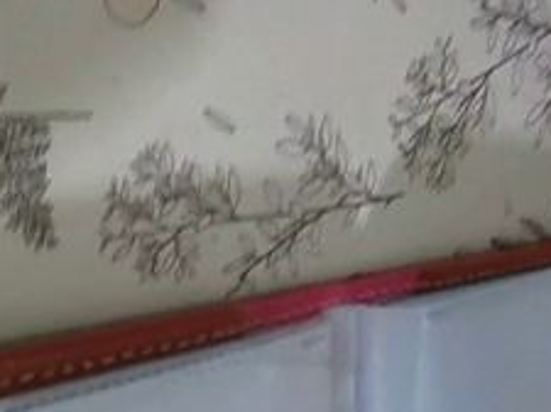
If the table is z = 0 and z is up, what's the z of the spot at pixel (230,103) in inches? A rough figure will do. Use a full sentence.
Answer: Measured up from the table, the spot at pixel (230,103) is at 0 inches.
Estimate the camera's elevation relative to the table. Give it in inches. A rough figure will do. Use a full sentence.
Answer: The camera is 4 inches above the table.
